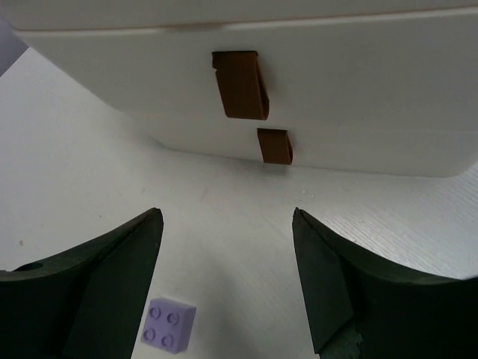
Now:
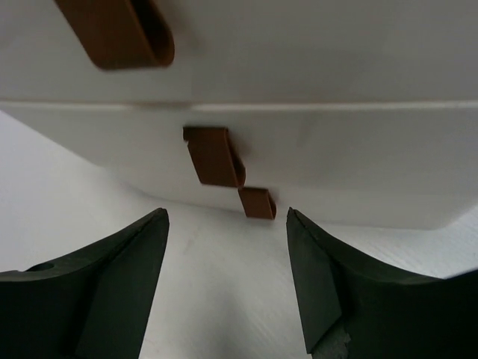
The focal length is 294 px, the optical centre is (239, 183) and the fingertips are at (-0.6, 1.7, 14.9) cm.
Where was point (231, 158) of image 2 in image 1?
[259, 85]
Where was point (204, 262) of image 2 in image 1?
[220, 209]
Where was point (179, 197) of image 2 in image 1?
[196, 148]
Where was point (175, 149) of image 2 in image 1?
[201, 84]
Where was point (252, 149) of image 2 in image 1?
[278, 80]
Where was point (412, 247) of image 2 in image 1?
[425, 196]
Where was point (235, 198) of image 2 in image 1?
[254, 143]
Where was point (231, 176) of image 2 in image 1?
[258, 106]
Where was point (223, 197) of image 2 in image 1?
[242, 143]
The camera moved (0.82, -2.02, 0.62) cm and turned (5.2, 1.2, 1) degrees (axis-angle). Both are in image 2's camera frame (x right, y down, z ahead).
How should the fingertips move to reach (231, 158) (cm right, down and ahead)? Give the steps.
In image 1: (259, 85)
Lens distortion: small
Without the rotation = (259, 85) rotated by (-5.2, -1.2, -1) degrees = (251, 114)
Parallax in y = 114 − 158 = -44 px
Pixels from centre = 114 − 183 = -69 px
Depth = (focal length × move down − pixels from centre × move ahead) ÷ parallax = (294 × (-2.02) − (-69) × 0.62) ÷ (-44) = (-593.88 − (-42.78)) ÷ (-44) = -551.1 ÷ (-44) = 12.5 cm
Right of the camera = (x − centre x) × depth ÷ focal length = (231 − 239) × 12.5 ÷ 294 = -0.3 cm
Down from the camera = (y − centre y) × depth ÷ focal length = (158 − 183) × 12.5 ÷ 294 = -1.1 cm
From the fingertips = (right, down, depth) − fingertips = (-0.3, -1.1, 12.5) − (-0.6, 1.7, 14.9) = (0.3, -2.8, -2.4) cm
Is that point where the fingertips would close? no
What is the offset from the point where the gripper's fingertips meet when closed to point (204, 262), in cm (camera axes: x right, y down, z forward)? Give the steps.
In image 1: (220, 209)
Lens distortion: small
Without the rotation = (220, 209) rotated by (-5.2, -1.2, -1) degrees = (214, 237)
Parallax in y = 237 − 262 = -25 px
Pixels from centre = 237 − 183 = 54 px
Depth = (focal length × move down − pixels from centre × move ahead) ÷ parallax = (294 × (-2.02) − 54 × 0.62) ÷ (-25) = (-593.88 − 33.48) ÷ (-25) = -627.36 ÷ (-25) = 25.1 cm
Right of the camera = (x − centre x) × depth ÷ focal length = (204 − 239) × 25.1 ÷ 294 = -3.0 cm
Down from the camera = (y − centre y) × depth ÷ focal length = (262 − 183) × 25.1 ÷ 294 = 6.7 cm
From the fingertips = (right, down, depth) − fingertips = (-3.0, 6.7, 25.1) − (-0.6, 1.7, 14.9) = (-2.4, 5.0, 10.2) cm
Is that point where the fingertips would close? no
